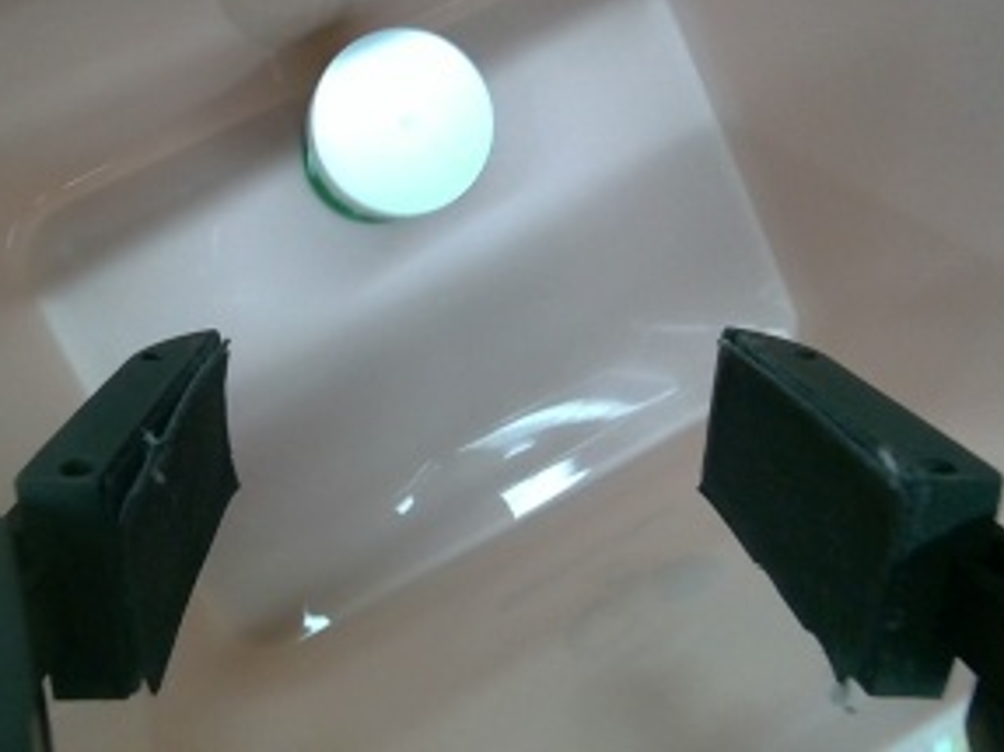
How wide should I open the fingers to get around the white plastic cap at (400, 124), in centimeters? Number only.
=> 4.1
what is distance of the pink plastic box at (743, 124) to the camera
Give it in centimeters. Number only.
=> 22.8
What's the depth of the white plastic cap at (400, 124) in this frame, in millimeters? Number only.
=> 164
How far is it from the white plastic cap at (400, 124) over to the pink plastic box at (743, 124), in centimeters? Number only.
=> 12.3
